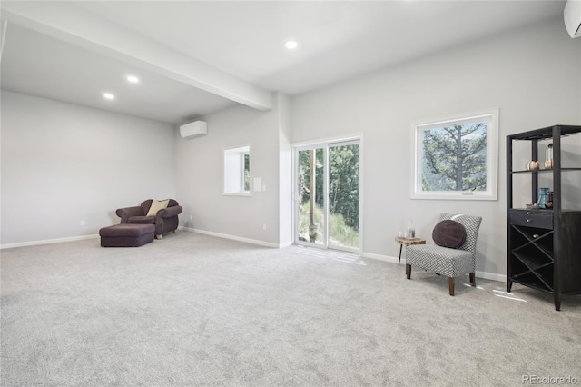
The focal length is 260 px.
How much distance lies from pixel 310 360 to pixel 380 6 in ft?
10.7

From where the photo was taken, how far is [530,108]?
116 inches

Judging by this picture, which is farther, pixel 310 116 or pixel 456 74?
pixel 310 116

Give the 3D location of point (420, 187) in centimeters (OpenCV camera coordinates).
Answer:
(191, -9, 377)

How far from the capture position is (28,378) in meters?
1.54

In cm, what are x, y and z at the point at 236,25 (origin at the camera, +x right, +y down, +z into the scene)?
(-63, -194, 298)

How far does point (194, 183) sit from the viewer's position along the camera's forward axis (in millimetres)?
6965

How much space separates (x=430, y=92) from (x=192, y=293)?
4.00 m

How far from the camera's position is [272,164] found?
510 cm

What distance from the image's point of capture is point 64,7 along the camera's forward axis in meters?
2.60

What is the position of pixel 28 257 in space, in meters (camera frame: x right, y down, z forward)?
(-4.33, 1.06, 4.25)

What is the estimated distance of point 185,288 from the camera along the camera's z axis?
9.62 ft

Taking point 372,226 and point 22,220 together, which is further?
point 22,220

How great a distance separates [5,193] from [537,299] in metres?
8.34

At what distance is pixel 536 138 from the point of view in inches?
109

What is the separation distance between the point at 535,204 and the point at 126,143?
7.86 metres

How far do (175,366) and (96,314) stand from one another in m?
1.23

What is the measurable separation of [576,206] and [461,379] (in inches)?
99.1

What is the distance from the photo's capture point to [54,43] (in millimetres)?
3256

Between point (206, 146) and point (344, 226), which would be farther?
point (206, 146)

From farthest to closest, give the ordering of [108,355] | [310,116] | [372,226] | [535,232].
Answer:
[310,116], [372,226], [535,232], [108,355]

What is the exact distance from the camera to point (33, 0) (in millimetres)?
2414

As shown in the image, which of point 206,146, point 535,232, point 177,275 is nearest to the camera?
point 535,232
